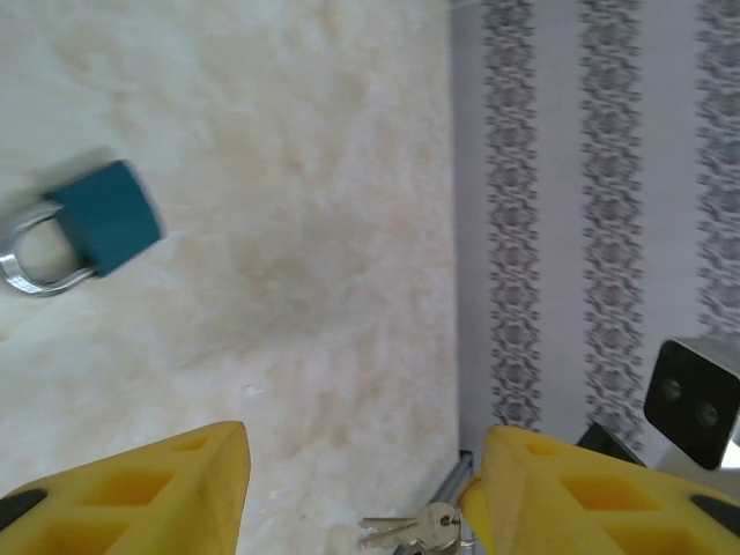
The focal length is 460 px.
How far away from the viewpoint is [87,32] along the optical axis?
185 millimetres

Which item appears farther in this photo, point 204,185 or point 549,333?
point 549,333

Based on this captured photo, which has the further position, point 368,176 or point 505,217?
point 505,217

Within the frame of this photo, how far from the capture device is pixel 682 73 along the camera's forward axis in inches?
22.87

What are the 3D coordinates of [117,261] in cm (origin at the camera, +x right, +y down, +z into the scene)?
(-9.8, -0.8, 18.1)

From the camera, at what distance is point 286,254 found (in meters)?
0.304

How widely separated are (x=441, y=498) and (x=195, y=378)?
46.6cm

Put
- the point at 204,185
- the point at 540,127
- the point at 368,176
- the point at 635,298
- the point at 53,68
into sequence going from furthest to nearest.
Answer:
the point at 540,127, the point at 635,298, the point at 368,176, the point at 204,185, the point at 53,68

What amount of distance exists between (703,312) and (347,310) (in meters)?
0.498

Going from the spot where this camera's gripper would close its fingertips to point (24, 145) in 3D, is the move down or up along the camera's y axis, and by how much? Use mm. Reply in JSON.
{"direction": "up", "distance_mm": 84}

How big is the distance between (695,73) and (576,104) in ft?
0.456

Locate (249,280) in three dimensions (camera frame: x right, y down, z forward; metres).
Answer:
(-0.068, -0.001, 0.272)

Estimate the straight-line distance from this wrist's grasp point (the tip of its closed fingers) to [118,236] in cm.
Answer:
14.2

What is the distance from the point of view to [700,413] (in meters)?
0.176

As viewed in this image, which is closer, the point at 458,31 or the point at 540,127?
the point at 540,127

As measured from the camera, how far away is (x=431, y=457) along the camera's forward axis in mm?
562

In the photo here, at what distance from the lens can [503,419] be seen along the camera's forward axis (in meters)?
0.703

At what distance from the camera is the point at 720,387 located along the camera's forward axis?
0.167m

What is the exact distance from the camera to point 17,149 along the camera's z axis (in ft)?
0.533

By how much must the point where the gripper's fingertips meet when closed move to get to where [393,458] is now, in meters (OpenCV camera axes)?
(0.031, 0.145, 0.364)

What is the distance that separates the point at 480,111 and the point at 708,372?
607mm

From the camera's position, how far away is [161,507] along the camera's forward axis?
0.061m

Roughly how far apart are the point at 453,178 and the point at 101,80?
0.594 metres

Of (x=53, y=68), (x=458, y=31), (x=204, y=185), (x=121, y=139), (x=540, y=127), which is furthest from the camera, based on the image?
(x=458, y=31)

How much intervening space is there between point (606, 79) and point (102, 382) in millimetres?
698

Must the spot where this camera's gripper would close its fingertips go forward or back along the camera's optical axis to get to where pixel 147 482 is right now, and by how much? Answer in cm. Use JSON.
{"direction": "back", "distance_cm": 2.1}

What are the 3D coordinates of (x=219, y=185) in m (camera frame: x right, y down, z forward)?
(-0.079, -0.053, 0.250)
